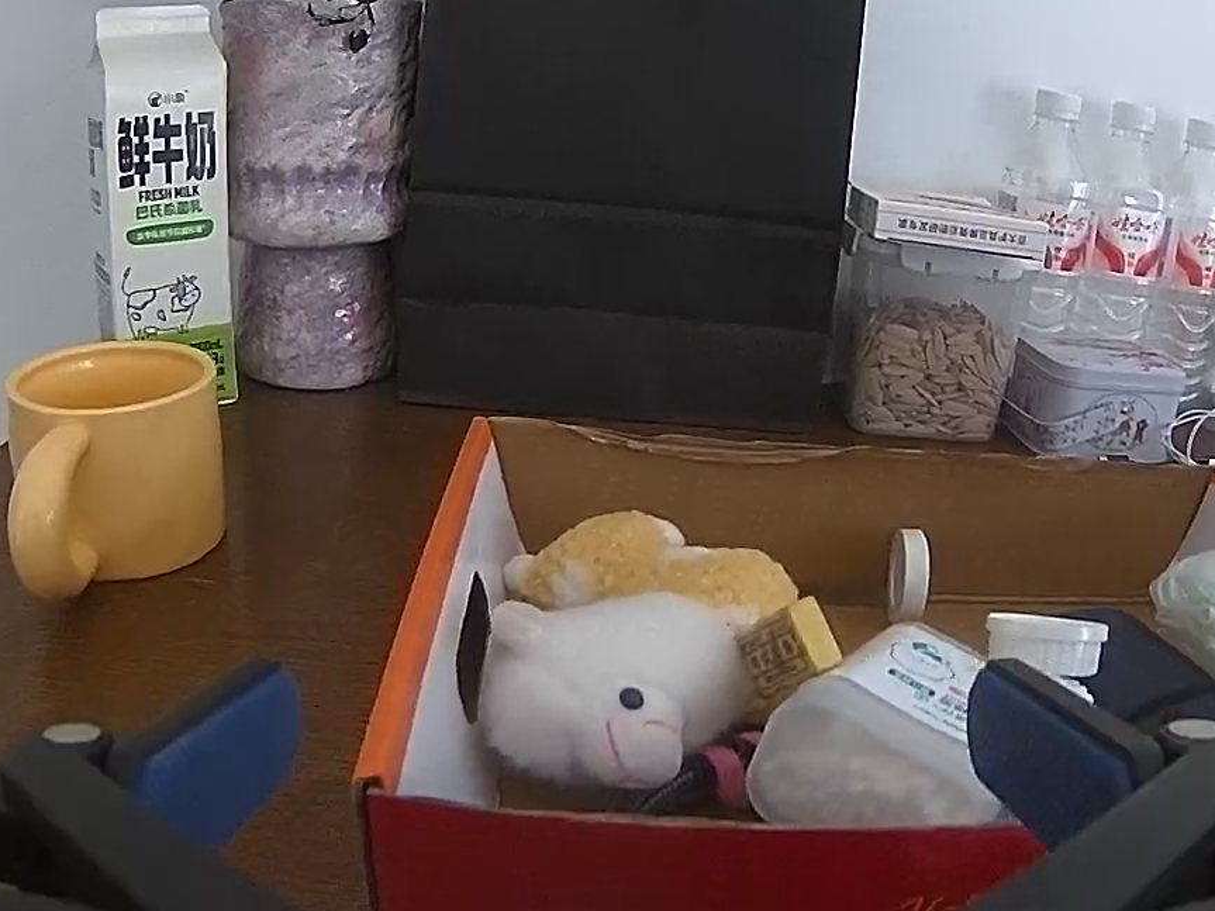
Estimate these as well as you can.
Input: A vertical line starts at the photo's centre and slides sideways. To reach a side edge without ever crossing the yellow mug at [113, 431], which way should it slide, right or left?
Output: Right
Input: Suppose the white bottle at [1050, 190] got nudged directly toward the white plush toy at [606, 692]. Would it move to the left or right in the image?
Output: Left
Input: If this image loads line by line from the bottom up, which of the white bottle at [1050, 190] or the white plush toy at [606, 692] appears on screen first?
Output: The white plush toy
Input: Suppose someone pokes the white bottle at [1050, 190] so it slides right in the picture; does it go away from the centre or toward the centre of the frame?
Output: Away from the centre
Input: If I tell you to grab whichever is farther left in the image, which do you take, the yellow mug at [113, 431] or the white plush toy at [606, 692]?
Output: The yellow mug
